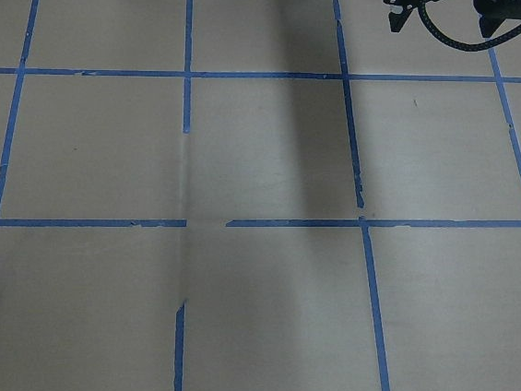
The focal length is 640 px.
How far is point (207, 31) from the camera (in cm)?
100.7
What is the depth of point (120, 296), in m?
0.802
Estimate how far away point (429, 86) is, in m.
0.982
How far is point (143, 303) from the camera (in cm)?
79.8
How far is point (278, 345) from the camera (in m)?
0.781
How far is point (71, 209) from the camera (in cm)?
85.7
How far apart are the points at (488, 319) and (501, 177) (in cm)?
20.6
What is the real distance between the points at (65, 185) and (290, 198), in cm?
30.6
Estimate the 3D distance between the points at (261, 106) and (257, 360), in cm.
35.7
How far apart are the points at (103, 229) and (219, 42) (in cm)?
34.1
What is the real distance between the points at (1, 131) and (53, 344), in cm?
31.3
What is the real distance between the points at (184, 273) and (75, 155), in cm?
23.1
